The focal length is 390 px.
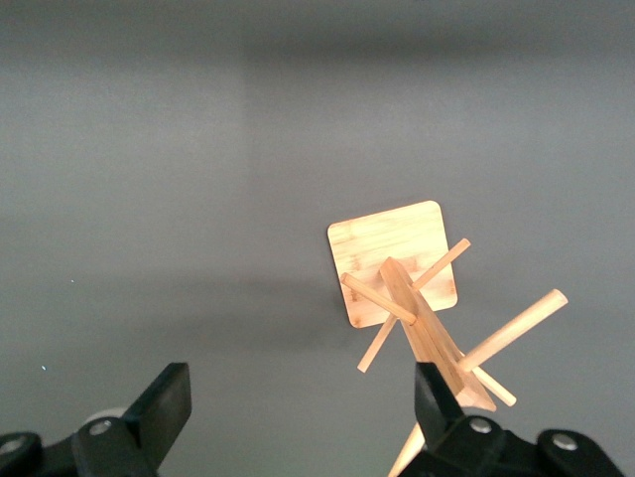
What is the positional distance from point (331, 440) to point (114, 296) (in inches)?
16.16

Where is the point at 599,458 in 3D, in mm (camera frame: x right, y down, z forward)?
(66, 52, 90)

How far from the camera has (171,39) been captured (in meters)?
0.516

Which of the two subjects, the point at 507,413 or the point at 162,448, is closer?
the point at 162,448

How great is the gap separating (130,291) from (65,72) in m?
0.322

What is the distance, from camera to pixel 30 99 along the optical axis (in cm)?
53.5

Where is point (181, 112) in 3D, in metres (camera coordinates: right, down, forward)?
(-0.194, -0.177, 0.533)

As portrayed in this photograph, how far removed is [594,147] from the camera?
0.526 metres

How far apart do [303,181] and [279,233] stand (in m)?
0.082

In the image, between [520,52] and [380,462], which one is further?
[380,462]

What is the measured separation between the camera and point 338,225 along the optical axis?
541 mm

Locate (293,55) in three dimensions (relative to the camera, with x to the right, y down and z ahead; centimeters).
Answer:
(-3.7, -24.9, 51.6)

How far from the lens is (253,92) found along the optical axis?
0.525m

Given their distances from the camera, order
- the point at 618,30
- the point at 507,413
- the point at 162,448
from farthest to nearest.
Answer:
the point at 507,413 → the point at 618,30 → the point at 162,448

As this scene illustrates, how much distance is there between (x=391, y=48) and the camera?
511mm

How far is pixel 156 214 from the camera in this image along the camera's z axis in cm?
55.8

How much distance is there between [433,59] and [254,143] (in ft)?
0.877

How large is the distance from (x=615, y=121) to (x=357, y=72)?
0.359 m

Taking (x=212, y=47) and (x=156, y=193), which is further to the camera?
(x=156, y=193)

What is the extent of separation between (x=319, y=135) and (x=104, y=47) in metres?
0.318

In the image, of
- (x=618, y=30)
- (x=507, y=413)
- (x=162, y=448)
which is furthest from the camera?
(x=507, y=413)

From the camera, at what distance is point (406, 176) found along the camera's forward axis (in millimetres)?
539

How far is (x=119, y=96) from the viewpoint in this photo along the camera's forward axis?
1.742ft
